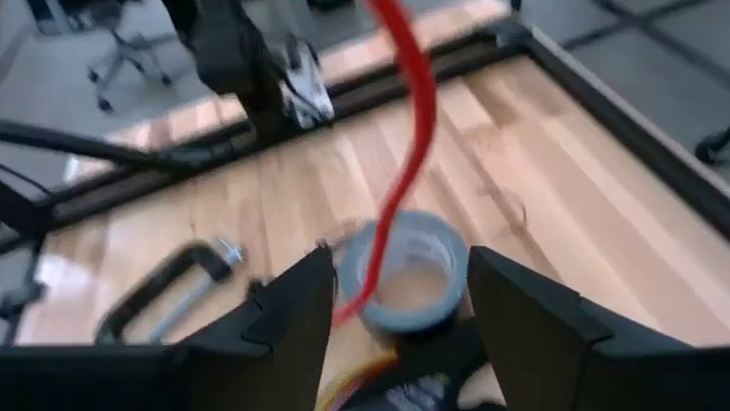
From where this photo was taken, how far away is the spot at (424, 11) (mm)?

2143

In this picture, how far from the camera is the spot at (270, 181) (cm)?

51.6

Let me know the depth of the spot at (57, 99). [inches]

98.4

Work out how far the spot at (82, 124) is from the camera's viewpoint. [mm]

2241

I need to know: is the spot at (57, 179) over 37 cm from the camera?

yes

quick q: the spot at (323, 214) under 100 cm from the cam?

yes

